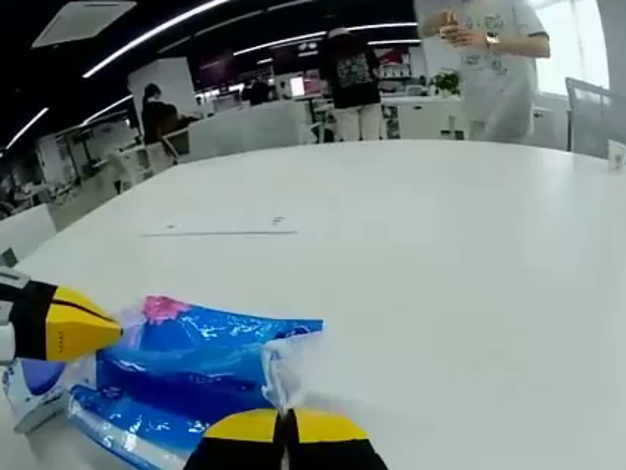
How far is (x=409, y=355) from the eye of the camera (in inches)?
7.66

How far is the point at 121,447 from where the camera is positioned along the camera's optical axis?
0.104 metres

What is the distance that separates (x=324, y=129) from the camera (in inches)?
113.84

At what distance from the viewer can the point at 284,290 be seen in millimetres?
285

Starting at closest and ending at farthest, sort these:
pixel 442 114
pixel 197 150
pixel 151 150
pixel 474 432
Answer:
pixel 474 432 → pixel 197 150 → pixel 442 114 → pixel 151 150

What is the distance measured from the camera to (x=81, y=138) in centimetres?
441.6

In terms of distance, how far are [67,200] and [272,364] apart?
19.664 feet

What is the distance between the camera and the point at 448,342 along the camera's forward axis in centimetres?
19.9

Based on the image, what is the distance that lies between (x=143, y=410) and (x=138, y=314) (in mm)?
70

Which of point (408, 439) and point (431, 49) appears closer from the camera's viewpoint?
point (408, 439)

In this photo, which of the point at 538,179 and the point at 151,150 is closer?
the point at 538,179

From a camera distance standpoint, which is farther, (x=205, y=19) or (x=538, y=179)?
(x=205, y=19)

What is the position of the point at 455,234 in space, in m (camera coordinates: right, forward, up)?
(0.165, 0.334, 0.004)

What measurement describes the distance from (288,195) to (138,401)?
432mm

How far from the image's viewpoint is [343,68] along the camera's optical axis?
227.9cm

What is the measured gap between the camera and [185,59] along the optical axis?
16.270ft

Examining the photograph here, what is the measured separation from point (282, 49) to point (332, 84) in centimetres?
112.2

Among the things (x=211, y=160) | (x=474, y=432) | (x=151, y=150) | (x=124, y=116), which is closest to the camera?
(x=474, y=432)

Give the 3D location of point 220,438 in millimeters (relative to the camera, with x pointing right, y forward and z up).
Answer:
(-27, 76, -60)

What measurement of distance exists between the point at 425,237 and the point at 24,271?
2.573ft

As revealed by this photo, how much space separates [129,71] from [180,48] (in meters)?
1.127

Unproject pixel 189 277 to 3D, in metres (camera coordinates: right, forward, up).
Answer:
(-0.140, 0.332, -0.046)

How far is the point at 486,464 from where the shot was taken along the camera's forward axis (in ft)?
0.368
